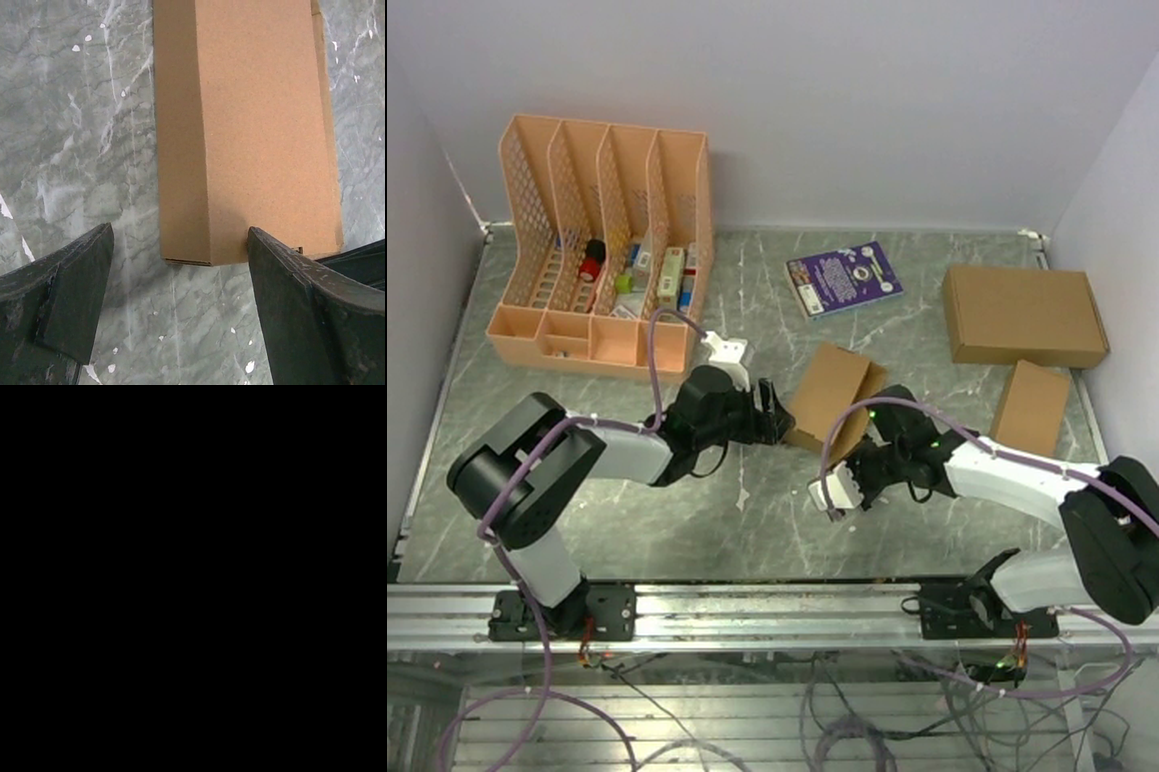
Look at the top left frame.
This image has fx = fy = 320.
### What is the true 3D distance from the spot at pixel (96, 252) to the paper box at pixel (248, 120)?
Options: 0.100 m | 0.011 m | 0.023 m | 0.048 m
0.100 m

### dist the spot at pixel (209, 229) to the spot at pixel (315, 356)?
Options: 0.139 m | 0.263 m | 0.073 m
0.073 m

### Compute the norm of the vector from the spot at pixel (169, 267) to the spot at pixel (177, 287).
0.014 m.

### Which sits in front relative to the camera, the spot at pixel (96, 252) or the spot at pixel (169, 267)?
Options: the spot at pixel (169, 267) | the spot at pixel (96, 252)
the spot at pixel (96, 252)

